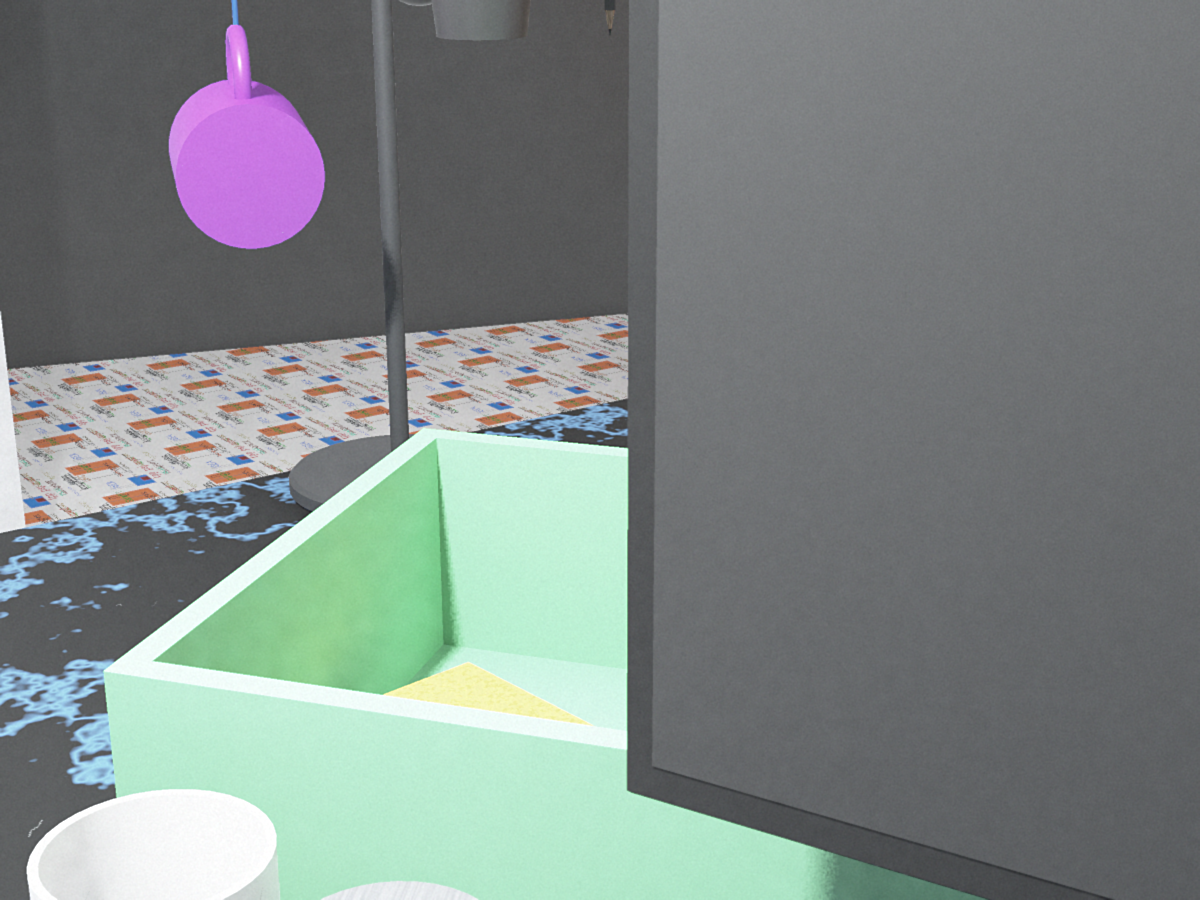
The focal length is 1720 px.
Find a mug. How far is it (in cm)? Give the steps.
Pixel: (244, 158)
Opposite edges: (196, 92), (290, 236)
Apparent size = sqrt((290 - 196)^2 + (236 - 92)^2) = 172 px
Real size ≈ 10.3 cm
Distance = focal length * real size / apparent size = 1720 * 10.3 / 172 = 103.0 cm
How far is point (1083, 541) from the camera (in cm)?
41.8
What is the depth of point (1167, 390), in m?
0.397
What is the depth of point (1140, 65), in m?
0.380
